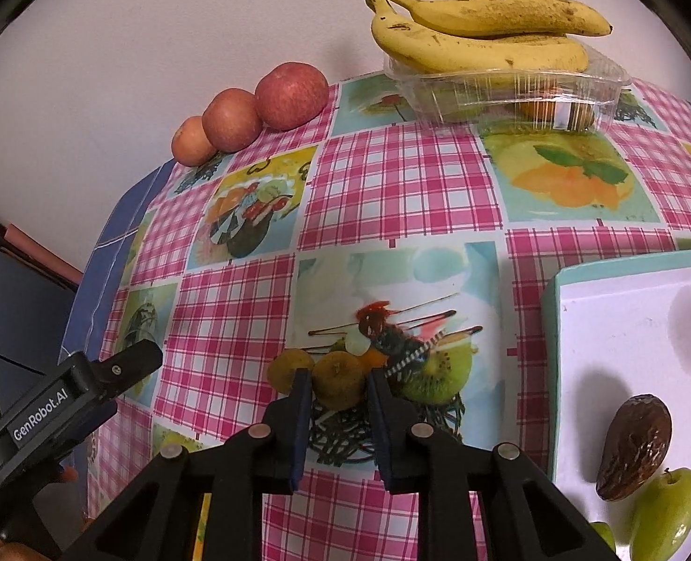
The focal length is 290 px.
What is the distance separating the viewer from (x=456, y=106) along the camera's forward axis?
0.536 feet

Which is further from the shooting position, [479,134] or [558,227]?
[479,134]

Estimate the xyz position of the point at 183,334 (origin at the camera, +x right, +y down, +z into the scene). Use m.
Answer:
(-0.129, 0.042, 0.200)

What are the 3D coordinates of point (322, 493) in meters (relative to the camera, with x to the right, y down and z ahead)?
(-0.011, 0.106, 0.115)

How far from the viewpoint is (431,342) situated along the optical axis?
0.430 ft

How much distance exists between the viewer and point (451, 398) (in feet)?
0.382

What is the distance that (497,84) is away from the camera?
5.17 inches

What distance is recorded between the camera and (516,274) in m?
0.125

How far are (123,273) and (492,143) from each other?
0.431 metres

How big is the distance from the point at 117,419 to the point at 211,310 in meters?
0.175

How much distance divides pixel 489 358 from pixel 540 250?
62 millimetres

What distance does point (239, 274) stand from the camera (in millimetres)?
199

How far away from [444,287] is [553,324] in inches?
2.39

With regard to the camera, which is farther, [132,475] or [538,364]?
[132,475]

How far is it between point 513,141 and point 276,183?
0.190m

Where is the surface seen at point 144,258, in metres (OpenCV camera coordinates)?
(-0.241, -0.031, 0.284)

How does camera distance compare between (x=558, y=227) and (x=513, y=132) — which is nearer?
(x=558, y=227)

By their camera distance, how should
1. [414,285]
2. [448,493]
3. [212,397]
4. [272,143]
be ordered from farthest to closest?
1. [272,143]
2. [212,397]
3. [414,285]
4. [448,493]

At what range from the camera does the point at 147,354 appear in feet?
0.407

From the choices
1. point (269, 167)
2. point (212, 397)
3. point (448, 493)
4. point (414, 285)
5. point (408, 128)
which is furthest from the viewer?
point (269, 167)

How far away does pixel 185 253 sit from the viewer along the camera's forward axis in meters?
0.243

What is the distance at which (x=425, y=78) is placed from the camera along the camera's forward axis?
142 millimetres

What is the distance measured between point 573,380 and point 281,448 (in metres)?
0.121
